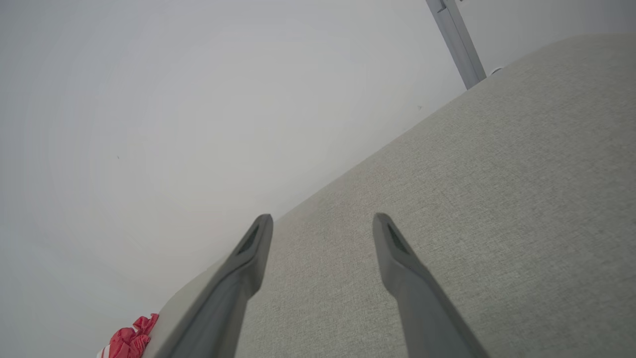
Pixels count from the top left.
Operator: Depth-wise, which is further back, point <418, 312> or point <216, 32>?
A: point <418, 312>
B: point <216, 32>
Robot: B: point <216, 32>
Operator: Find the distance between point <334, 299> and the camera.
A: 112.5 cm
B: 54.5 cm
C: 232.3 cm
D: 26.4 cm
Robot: D: 26.4 cm
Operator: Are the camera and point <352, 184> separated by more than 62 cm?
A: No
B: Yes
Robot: A: No
